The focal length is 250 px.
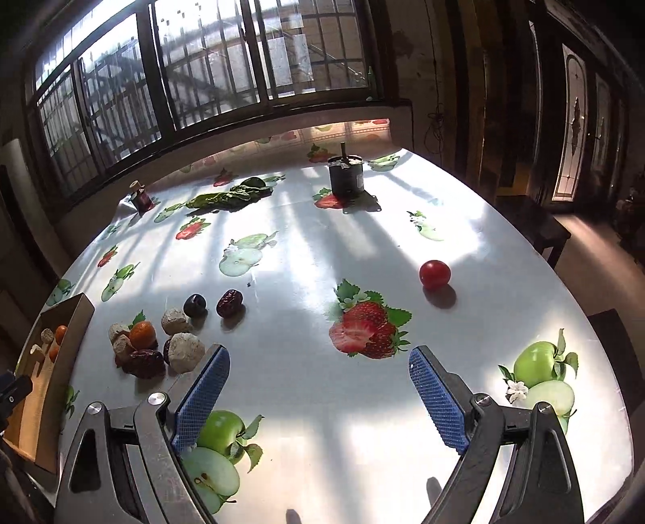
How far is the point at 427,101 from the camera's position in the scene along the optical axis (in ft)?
3.29

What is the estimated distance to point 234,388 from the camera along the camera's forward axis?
0.597ft

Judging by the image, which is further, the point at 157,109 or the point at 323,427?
the point at 157,109

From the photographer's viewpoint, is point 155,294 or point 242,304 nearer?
point 242,304

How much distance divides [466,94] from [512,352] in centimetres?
131.4

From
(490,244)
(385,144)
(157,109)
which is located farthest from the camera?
(157,109)

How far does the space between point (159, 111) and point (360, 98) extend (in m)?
1.17

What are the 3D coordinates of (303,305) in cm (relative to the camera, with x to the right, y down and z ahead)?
(-1.5, 2.6, 23.9)

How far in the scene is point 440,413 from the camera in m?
0.07

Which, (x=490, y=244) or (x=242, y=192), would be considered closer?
(x=490, y=244)

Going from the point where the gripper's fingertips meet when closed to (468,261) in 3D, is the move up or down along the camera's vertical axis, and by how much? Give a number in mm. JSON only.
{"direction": "up", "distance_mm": 55}

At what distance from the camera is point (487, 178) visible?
3.235 feet

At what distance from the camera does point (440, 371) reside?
8.5 cm

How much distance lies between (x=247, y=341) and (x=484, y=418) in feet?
0.65

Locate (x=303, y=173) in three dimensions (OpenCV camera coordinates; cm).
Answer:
(-3.4, -23.3, 51.7)

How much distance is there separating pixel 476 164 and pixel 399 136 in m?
0.45

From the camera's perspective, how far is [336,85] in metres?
1.06

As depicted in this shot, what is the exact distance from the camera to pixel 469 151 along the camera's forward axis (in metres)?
0.99

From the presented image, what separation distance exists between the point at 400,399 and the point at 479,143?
1263 millimetres

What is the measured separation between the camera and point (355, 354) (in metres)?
0.19

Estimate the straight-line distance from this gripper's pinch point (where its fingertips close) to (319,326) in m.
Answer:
0.09

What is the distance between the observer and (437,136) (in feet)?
3.74

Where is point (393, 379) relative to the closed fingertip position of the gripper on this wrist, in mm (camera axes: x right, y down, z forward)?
(55, 39, 39)

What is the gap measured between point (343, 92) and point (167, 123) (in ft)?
3.42

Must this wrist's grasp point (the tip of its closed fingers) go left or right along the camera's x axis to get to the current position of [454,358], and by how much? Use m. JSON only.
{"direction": "right", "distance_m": 0.108}

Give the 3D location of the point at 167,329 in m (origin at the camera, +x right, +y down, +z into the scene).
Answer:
(-0.153, 0.052, 0.214)

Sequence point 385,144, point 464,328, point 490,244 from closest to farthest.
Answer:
point 464,328 < point 490,244 < point 385,144
